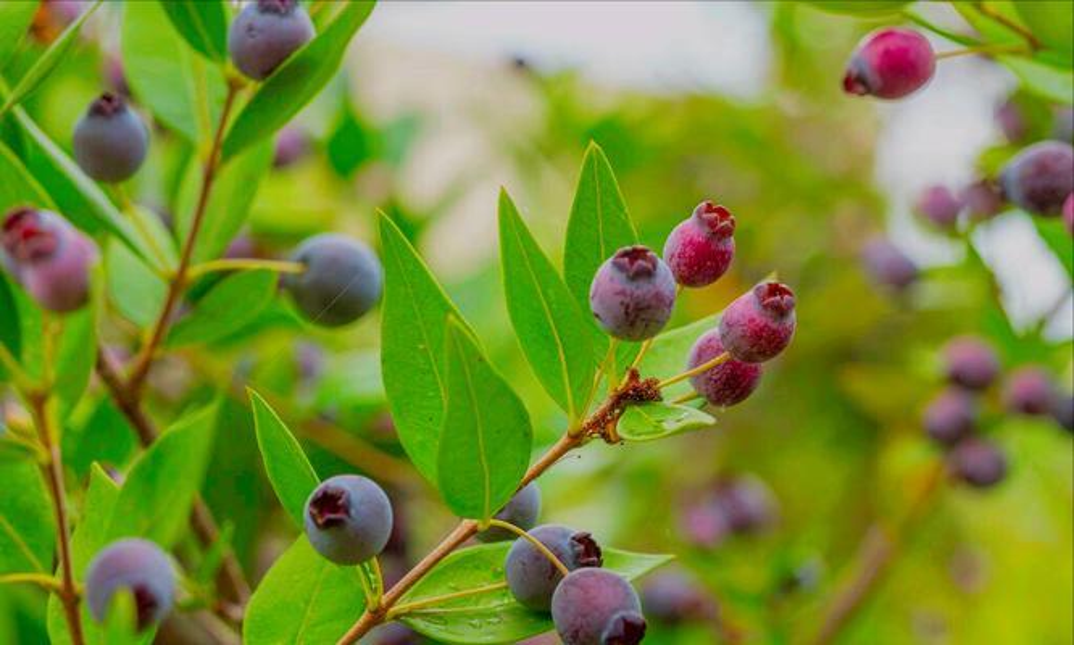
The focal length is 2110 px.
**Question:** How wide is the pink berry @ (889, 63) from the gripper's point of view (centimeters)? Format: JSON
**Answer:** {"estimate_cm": 0.8}

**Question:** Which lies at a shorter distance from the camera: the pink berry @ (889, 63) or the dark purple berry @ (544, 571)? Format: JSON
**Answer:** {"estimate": "dark purple berry"}

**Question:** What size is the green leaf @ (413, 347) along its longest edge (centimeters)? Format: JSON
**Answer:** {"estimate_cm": 2.6}

